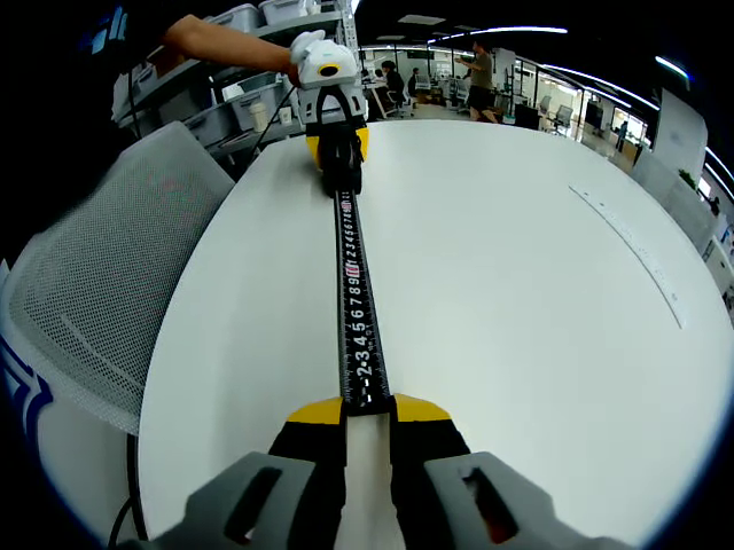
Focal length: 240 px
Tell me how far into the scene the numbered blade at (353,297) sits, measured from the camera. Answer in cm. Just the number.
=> 16.4
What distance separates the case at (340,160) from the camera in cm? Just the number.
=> 25.0
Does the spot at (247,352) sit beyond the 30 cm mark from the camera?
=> no
